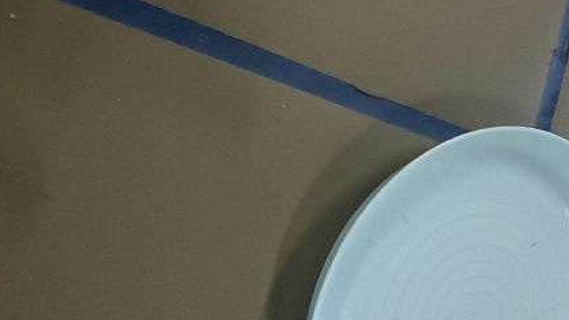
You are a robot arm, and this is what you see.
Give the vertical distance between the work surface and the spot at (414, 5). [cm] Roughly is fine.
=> 0 centimeters
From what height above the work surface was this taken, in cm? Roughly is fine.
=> 22 centimeters
